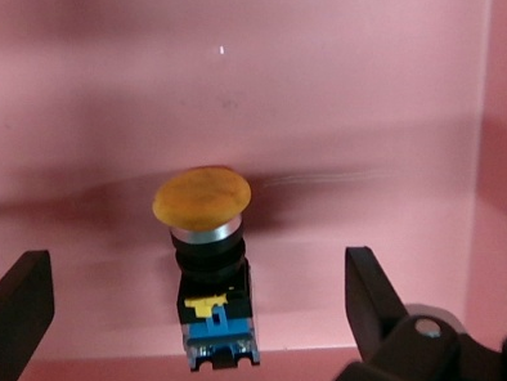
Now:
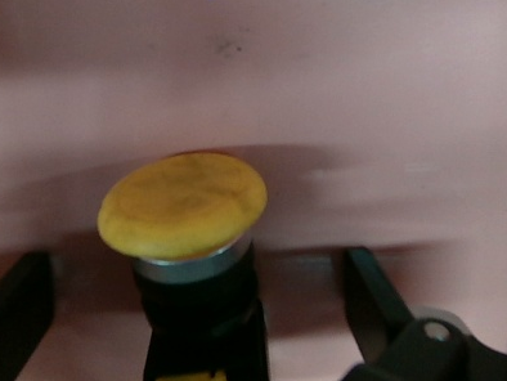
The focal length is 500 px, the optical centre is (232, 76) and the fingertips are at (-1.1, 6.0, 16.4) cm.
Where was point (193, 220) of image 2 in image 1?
[208, 208]
